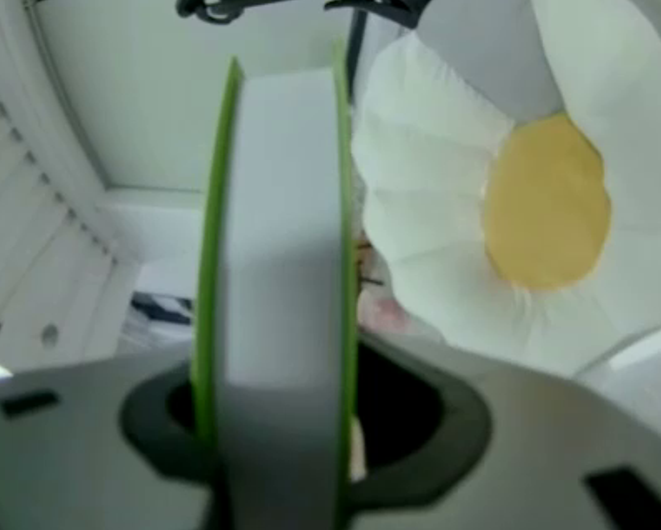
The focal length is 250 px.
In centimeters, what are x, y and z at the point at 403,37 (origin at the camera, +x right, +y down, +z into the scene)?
(17.9, -48.4, 40.5)

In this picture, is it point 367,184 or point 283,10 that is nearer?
point 367,184

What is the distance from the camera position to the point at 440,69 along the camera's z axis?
40.4 cm

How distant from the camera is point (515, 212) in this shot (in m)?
0.51

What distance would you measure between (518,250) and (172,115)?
6.305 feet

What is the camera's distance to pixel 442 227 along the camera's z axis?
641 mm

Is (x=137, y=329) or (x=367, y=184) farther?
(x=137, y=329)

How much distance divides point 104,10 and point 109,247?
233.9 centimetres

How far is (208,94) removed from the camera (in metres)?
1.19

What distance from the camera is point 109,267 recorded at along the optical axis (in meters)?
2.32

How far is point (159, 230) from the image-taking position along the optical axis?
210.5 cm

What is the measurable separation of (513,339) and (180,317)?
7.06 m

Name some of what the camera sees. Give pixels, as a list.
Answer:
- seat [630, 54]
- book [278, 270]

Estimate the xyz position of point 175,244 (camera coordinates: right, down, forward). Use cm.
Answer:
(-158.8, -16.0, 231.6)

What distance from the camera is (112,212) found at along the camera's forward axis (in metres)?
1.83

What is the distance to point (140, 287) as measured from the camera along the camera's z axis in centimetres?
339.5

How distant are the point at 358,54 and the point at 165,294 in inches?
163.64

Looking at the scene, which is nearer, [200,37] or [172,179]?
[200,37]
